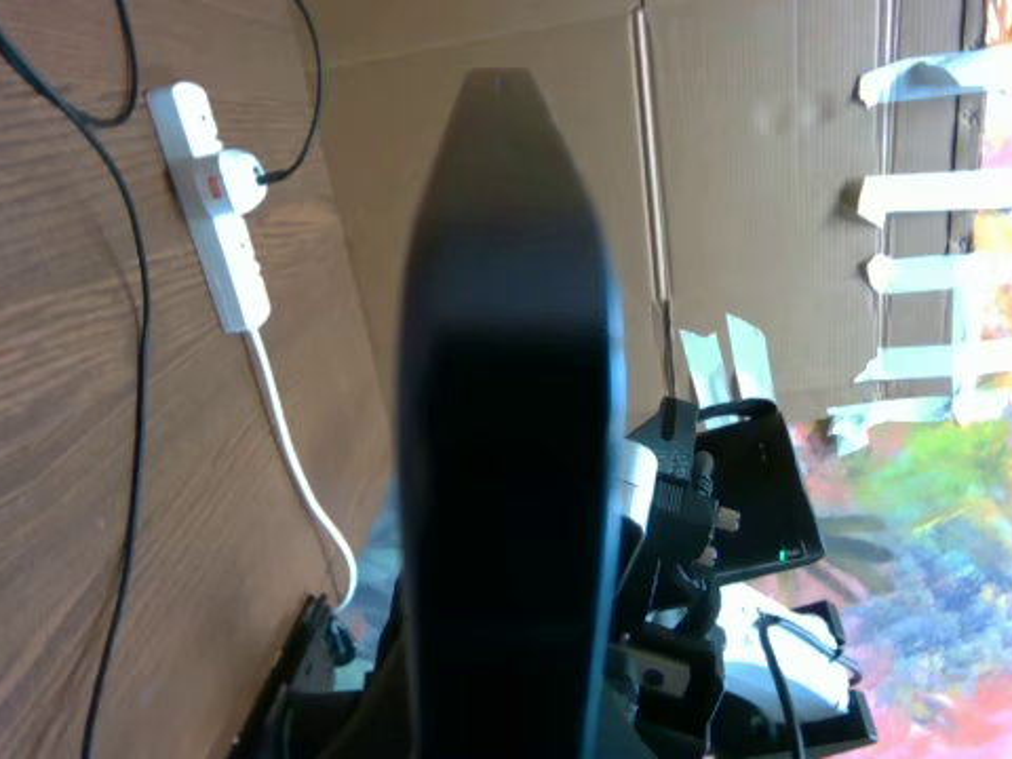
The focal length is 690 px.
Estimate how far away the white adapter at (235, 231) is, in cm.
56.0
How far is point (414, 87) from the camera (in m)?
0.891
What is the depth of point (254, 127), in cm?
71.2
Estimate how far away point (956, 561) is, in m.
1.137
